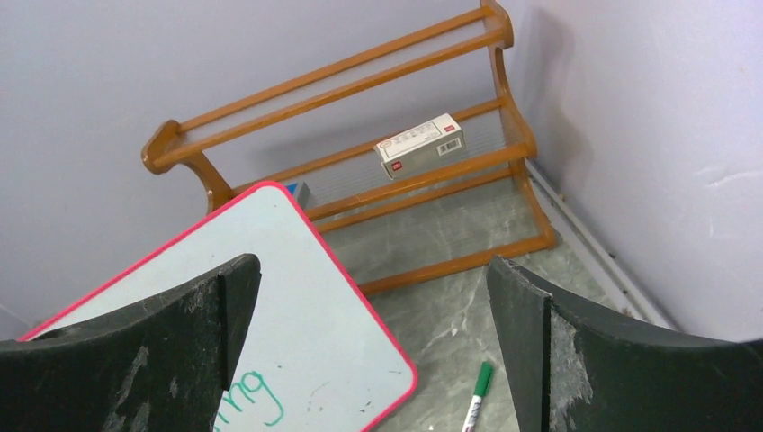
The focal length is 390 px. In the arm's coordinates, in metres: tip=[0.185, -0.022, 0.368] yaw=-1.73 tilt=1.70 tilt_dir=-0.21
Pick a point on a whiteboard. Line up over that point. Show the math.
Whiteboard: pixel (324, 377)
Going straight down, the gripper lands: below the picture
Gap right in the picture ≈ -0.164 m
Gap up in the picture ≈ 0.103 m
Picture right, in the arm's axes = (cos(yaw), sin(yaw)) = (cos(-1.73), sin(-1.73)) = (-0.159, -0.987)
Picture up, in the arm's axes = (-sin(yaw), cos(yaw)) = (0.987, -0.159)
Move = gap right · picture right + gap up · picture up = -0.164 · (-0.159, -0.987) + 0.103 · (0.987, -0.159) = (0.128, 0.145) m
Target = tip + move = (0.185, -0.022) + (0.128, 0.145) = (0.313, 0.123) m
Length of the move = √(0.128² + 0.145²) = 0.193 m
Lined up to begin with (within 0.02 m)? 0.193 ≥ 0.02, so no
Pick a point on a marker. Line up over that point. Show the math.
Marker: pixel (486, 371)
Going straight down, the gripper lands: below the picture
Gap right in the picture ≈ 0.008 m
Gap up in the picture ≈ 0.122 m
Picture right, in the arm's axes = (cos(yaw), sin(yaw)) = (cos(-1.73), sin(-1.73)) = (-0.159, -0.987)
Picture up, in the arm's axes = (-sin(yaw), cos(yaw)) = (0.987, -0.159)
Move = gap right · picture right + gap up · picture up = 0.008 · (-0.159, -0.987) + 0.122 · (0.987, -0.159) = (0.119, -0.027) m
Target = tip + move = (0.185, -0.022) + (0.119, -0.027) = (0.304, -0.049) m
Length of the move = √(0.119² + (-0.027)²) = 0.122 m
Lined up to begin with (within 0.02 m)? 0.122 ≥ 0.02, so no
